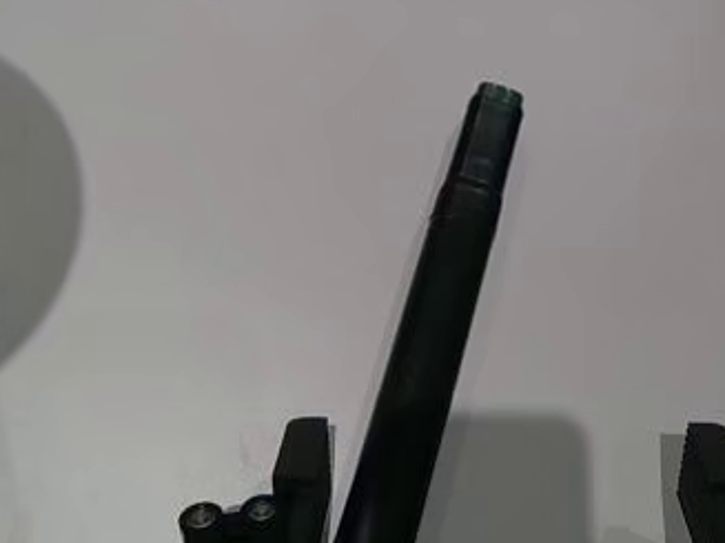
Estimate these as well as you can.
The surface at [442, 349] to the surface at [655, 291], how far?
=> 2.4 inches.
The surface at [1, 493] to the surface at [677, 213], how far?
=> 6.6 inches.
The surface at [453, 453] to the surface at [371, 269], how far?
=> 1.8 inches.
